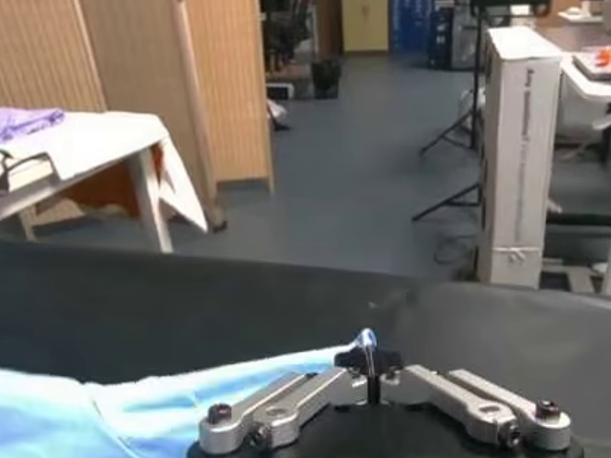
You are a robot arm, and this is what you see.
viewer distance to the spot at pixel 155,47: 2.113 metres
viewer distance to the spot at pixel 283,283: 0.457 metres
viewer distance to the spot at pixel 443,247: 2.107 metres
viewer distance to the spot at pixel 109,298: 0.464 metres
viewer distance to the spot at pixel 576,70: 1.154 metres
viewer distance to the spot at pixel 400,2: 7.290 metres
